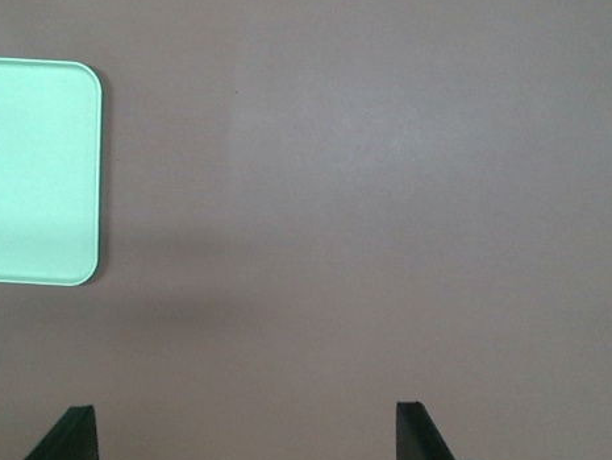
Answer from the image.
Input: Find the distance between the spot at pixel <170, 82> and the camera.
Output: approx. 59.4 cm
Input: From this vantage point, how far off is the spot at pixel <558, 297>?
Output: approx. 64.3 cm
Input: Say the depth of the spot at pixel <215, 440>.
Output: approx. 64.0 cm
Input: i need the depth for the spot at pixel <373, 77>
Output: approx. 60.5 cm
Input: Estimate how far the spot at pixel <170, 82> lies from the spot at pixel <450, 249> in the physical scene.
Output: approx. 39.3 cm
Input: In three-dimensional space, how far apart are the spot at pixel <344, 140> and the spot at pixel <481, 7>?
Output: approx. 22.3 cm
